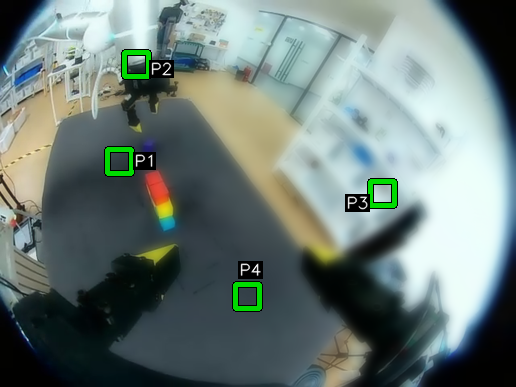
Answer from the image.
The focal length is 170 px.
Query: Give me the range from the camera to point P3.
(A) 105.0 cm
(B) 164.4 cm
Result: (A)
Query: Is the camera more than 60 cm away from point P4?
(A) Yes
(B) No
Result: (B)
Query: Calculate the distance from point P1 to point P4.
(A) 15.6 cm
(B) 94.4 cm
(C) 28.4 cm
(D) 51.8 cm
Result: (D)
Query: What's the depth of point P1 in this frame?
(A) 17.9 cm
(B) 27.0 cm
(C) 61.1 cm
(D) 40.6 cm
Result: (D)
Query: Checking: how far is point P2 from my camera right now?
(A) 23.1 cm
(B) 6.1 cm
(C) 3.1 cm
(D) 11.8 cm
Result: (A)
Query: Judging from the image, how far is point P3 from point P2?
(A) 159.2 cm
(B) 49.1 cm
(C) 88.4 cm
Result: (A)
